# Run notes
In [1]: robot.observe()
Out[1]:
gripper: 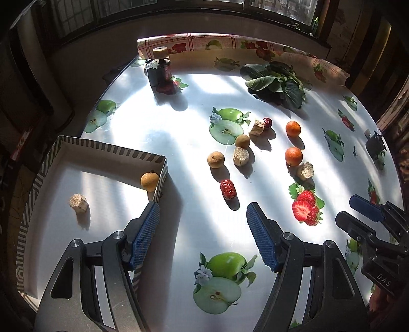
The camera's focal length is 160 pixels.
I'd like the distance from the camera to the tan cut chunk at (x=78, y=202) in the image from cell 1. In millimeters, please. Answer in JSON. {"answer_mm": 167}
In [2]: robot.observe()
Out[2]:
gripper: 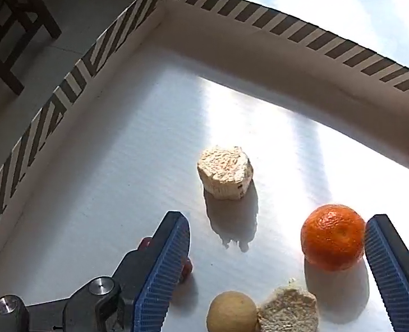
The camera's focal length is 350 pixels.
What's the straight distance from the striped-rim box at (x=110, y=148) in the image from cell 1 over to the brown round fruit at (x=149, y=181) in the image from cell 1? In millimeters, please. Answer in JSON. {"answer_mm": 84}
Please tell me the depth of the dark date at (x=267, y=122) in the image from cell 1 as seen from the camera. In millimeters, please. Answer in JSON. {"answer_mm": 258}
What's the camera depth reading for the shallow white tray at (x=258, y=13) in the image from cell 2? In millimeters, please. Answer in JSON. {"answer_mm": 193}
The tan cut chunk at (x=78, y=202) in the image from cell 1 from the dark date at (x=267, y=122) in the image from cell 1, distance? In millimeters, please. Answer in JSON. {"answer_mm": 331}
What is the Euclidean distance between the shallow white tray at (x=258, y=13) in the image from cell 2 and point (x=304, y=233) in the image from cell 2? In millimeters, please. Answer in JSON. {"answer_mm": 131}
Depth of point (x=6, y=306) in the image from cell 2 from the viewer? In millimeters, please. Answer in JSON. {"answer_mm": 76}
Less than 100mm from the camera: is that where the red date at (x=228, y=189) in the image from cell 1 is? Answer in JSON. {"answer": false}
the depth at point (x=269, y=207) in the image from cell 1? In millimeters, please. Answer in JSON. {"answer_mm": 207}
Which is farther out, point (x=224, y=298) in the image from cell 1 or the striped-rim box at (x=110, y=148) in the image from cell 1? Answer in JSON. {"answer": "striped-rim box at (x=110, y=148) in the image from cell 1"}
